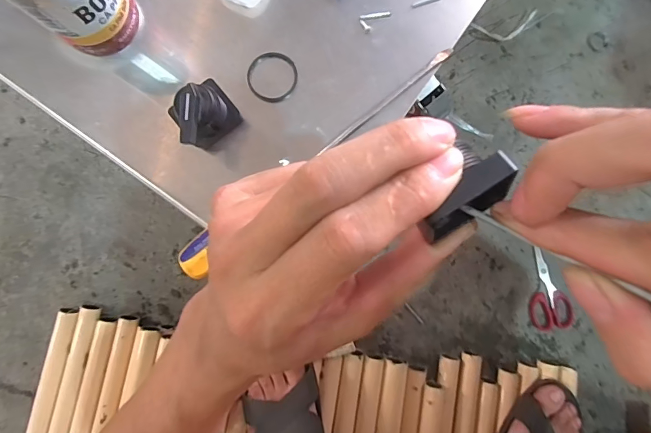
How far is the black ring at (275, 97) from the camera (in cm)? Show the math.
Opposite edges: (246, 77), (298, 77)
True span ~ 3.6 cm
Span in the image = 298 - 246 = 52 px
Focal length ~ 410 px
Distance from the camera = focal length * true span / span in the image = 410 * 3.6 / 52 = 28.4 cm
